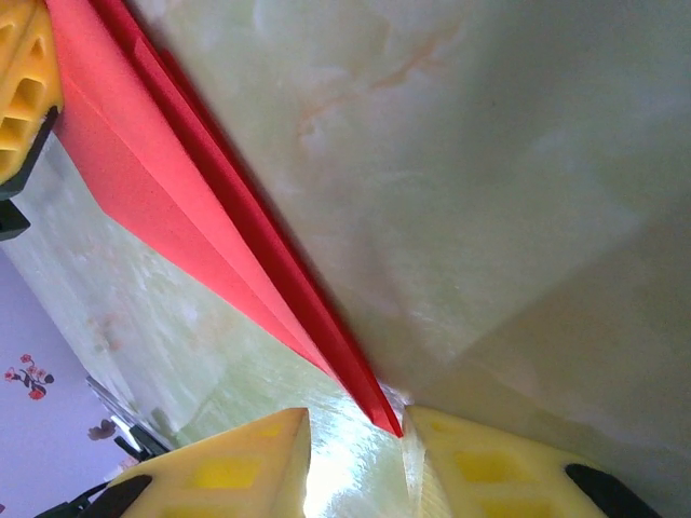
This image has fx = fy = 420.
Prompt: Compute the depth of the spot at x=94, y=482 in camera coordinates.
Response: Depth: 65.6 centimeters.

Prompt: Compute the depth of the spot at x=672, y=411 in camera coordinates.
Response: Depth: 5.2 centimeters.

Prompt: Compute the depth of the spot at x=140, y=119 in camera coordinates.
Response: Depth: 9.9 centimeters.

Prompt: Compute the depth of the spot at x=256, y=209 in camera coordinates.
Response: Depth: 8.9 centimeters.

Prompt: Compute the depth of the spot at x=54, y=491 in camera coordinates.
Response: Depth: 62.1 centimeters.

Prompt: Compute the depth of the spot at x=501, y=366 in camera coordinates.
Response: Depth: 6.8 centimeters.

